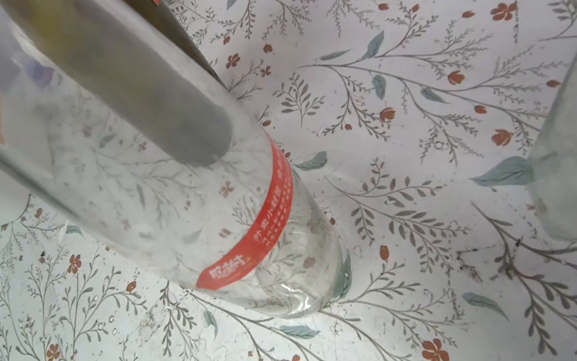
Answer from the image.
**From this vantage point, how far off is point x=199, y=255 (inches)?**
5.0 in.

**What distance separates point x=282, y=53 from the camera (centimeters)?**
The depth is 35.2 cm.

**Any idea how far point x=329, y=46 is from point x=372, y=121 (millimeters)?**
I'd say 89 mm.

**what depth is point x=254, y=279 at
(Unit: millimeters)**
It's about 150 mm away.

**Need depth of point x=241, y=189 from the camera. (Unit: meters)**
Looks like 0.126 m.

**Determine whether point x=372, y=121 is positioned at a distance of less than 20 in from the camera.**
yes

